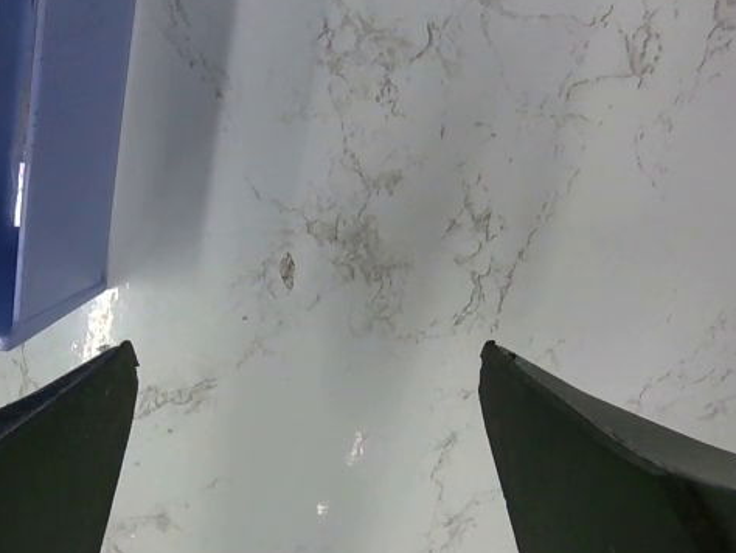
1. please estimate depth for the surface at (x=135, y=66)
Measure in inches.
8 inches
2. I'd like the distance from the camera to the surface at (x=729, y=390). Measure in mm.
237 millimetres
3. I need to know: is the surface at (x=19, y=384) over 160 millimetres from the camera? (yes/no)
yes
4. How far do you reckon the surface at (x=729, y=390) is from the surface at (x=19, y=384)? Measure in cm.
28 centimetres
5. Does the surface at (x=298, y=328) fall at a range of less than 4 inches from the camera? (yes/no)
no
